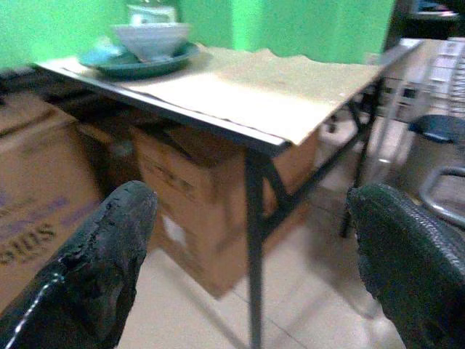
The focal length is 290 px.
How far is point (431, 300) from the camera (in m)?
0.062
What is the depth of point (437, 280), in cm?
6.0
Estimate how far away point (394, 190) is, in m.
0.086
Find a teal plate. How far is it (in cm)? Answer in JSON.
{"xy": [110, 57], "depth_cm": 59.8}
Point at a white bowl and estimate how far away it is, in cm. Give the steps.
Position in the image: (142, 43)
Edges: (122, 43), (186, 41)
Size in pixels = sqrt((186 - 122)**2 + (43 - 41)**2) = 64 px
Real size ~ 11.9 cm
Depth = focal length * real size / size in pixels = 290 * 11.9 / 64 = 53.9 cm
